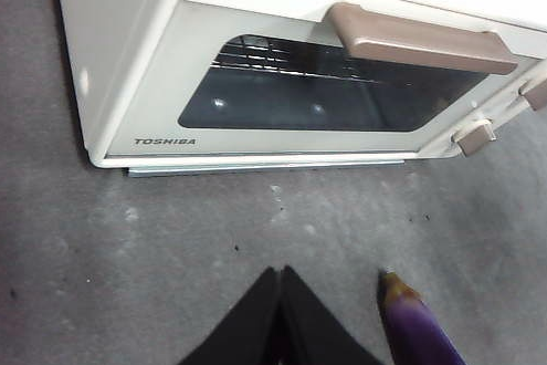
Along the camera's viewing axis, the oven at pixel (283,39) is 268 mm out.
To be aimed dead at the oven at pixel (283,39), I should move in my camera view up.
